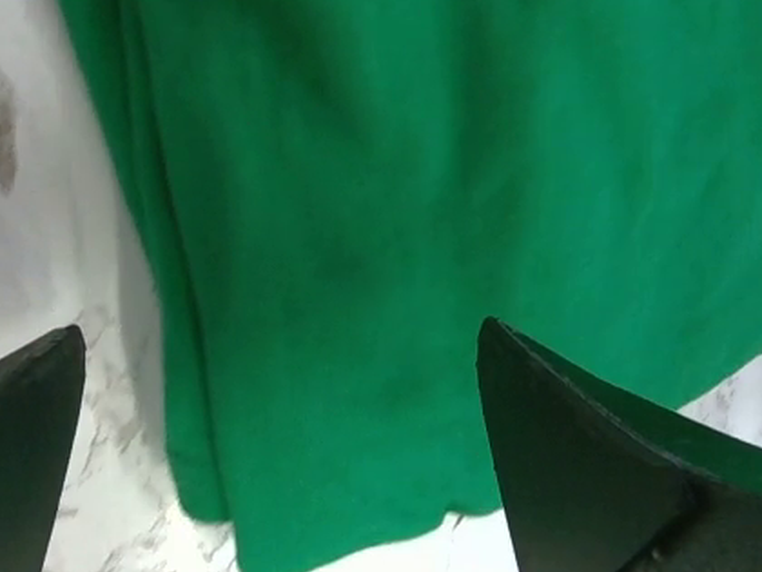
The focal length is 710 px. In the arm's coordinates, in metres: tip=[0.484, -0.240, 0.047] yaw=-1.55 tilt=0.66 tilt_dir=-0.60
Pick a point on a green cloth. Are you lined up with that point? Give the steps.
Green cloth: at (430, 71)
Where the gripper would land, going straight down: (271, 334)
Offset right in the picture ~ 0.035 m
Offset up in the picture ~ 0.053 m
Picture right, in the arm's axes = (cos(yaw), sin(yaw)) = (cos(-1.55), sin(-1.55)) = (0.021, -1.000)
Picture up, in the arm's axes = (-sin(yaw), cos(yaw)) = (1.000, 0.021)
Move = offset right * picture right + offset up * picture up = 0.035 * (0.021, -1.000) + 0.053 * (1.000, 0.021) = (0.054, -0.034) m
New position = tip + move = (0.484, -0.240) + (0.054, -0.034) = (0.538, -0.274) m
Length of the move = sqrt(0.054**2 + (-0.034)**2) = 0.064 m
Lined up (within 0.02 m)? 0.064 >= 0.02, so no
